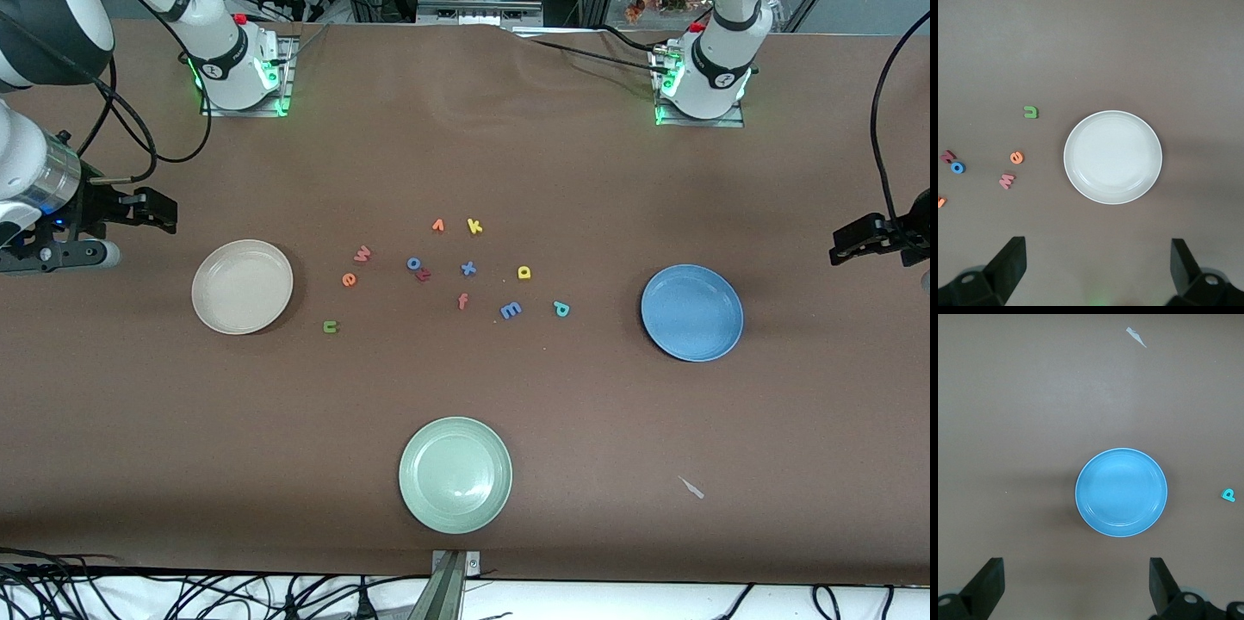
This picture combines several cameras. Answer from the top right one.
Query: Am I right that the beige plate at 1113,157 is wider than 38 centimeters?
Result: no
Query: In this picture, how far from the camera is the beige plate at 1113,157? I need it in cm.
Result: 52 centimeters
